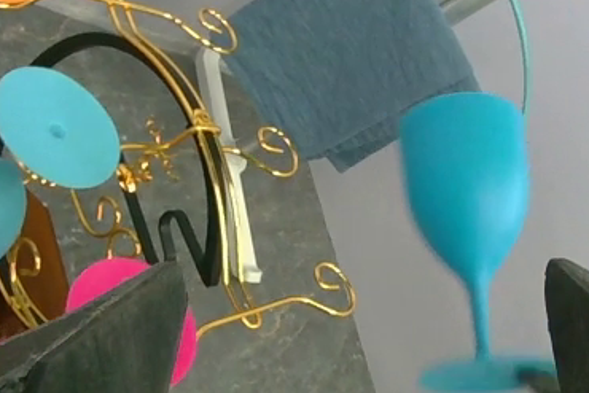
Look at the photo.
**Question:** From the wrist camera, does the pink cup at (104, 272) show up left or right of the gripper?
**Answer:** left

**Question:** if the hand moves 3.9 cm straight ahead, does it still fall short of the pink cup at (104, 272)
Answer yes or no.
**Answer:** yes

